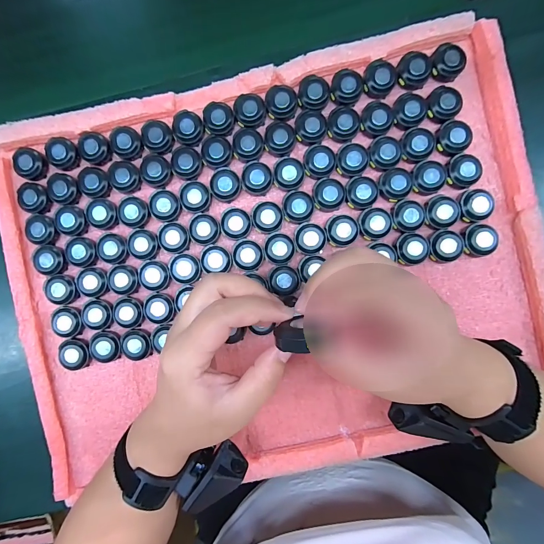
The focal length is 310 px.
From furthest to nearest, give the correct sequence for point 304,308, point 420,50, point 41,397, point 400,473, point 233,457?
point 400,473 > point 420,50 > point 41,397 > point 233,457 > point 304,308

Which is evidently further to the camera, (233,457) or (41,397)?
(41,397)

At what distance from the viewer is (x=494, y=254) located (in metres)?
0.31

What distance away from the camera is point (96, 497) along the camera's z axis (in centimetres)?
23.0

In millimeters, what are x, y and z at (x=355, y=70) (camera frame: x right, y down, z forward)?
(76, -188, 309)

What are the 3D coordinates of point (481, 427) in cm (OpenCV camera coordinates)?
(14.6, 11.0, 22.5)

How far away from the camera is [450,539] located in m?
0.24

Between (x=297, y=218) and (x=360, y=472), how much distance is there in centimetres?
29.4

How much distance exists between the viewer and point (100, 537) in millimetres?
221

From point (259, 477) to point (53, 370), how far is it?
226mm

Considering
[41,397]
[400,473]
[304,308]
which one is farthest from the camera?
[400,473]

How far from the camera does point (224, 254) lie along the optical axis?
0.29 m

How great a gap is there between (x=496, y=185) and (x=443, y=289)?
10.9 cm

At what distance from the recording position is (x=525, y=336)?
0.31 metres

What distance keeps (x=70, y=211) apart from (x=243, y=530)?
39.9 centimetres

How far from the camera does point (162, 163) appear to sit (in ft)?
0.97

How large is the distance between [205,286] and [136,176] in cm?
16.9

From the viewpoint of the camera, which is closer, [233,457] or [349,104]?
[233,457]

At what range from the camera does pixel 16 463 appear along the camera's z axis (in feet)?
1.00

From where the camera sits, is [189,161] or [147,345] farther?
[189,161]

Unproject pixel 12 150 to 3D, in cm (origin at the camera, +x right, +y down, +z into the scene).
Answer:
(-25.6, -11.9, 29.5)

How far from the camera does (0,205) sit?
0.28 meters
